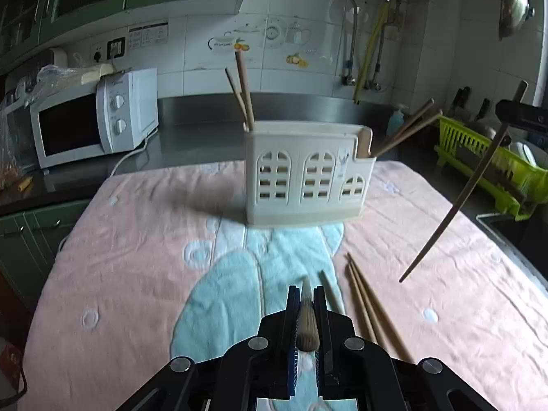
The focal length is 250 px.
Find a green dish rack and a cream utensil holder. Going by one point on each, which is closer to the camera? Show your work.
Green dish rack: pixel (499, 165), depth ≈ 58.3 cm
Cream utensil holder: pixel (309, 174), depth ≈ 34.0 cm
Depths: 34.0 < 58.3
Answer: cream utensil holder
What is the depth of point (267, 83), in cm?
94.7
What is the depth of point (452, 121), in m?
0.748
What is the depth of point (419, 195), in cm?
54.2
